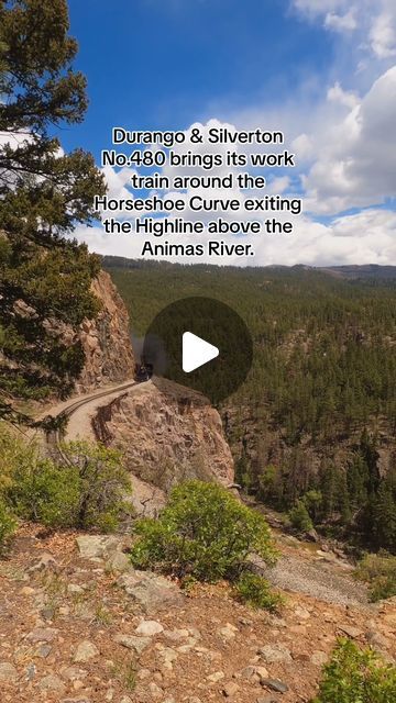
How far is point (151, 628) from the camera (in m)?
5.598
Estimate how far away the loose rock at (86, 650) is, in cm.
508.6
